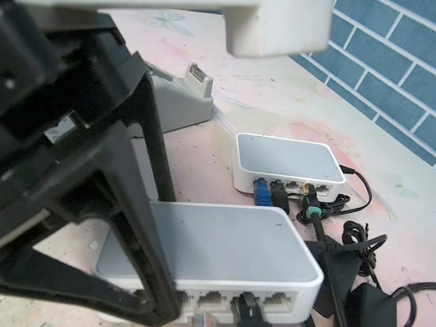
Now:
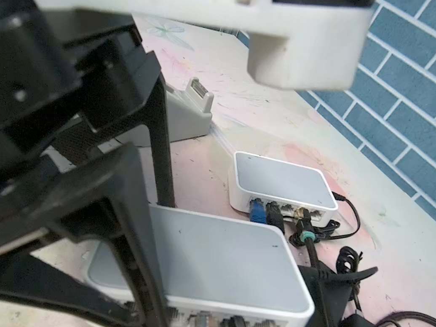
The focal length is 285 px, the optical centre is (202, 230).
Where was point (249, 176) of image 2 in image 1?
[251, 156]
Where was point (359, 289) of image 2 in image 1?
[375, 263]
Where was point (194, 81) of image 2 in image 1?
[193, 66]
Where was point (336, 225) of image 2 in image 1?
[346, 199]
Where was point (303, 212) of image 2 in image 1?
[308, 188]
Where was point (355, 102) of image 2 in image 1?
[366, 71]
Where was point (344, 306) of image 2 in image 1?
[353, 278]
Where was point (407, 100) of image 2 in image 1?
[422, 62]
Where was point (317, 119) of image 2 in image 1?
[327, 93]
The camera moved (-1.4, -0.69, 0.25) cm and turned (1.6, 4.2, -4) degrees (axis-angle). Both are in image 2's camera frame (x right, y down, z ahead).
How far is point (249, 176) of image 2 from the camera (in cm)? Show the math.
Match in image 1: (251, 156)
Lens distortion: small, but non-square pixels can throw off triangulation
Depth ≈ 27.6 cm
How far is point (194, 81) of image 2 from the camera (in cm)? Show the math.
Match in image 1: (193, 66)
Lens distortion: small, but non-square pixels can throw off triangulation
Depth ≈ 32.9 cm
